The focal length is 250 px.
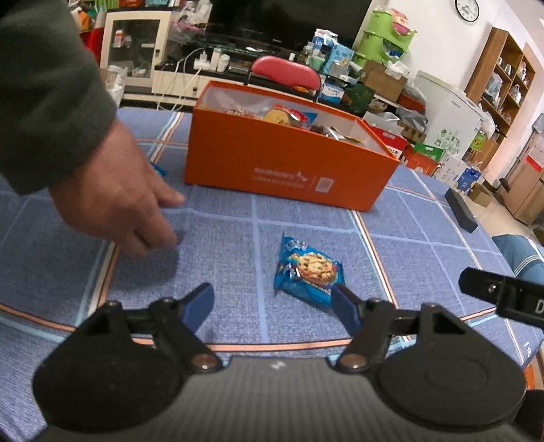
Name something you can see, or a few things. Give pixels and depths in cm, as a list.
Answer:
- blue cookie packet (308,269): 24.3 cm
- open orange box (289,163): 31.7 cm

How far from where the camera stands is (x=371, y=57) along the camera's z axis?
1.55 meters

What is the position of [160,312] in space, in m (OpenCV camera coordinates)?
(-0.047, 0.034, 0.086)

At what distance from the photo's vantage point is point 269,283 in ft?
0.82

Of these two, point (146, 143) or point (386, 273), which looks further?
point (146, 143)

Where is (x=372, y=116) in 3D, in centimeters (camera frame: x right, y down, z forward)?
(61.1, -72.5, 150.4)

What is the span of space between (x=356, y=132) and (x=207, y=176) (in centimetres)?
30.2

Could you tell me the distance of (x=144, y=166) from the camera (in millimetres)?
166

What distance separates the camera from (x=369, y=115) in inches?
59.21

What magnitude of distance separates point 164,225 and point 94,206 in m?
0.06

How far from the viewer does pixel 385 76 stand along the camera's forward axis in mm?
1464

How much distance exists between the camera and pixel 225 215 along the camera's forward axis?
0.982ft

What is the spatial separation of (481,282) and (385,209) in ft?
1.07

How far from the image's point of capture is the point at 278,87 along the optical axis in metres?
1.40

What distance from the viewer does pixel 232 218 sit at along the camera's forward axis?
0.980 feet

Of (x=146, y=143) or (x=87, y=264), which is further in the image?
(x=146, y=143)

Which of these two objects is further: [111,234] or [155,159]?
[155,159]

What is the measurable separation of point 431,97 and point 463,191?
3.457 feet
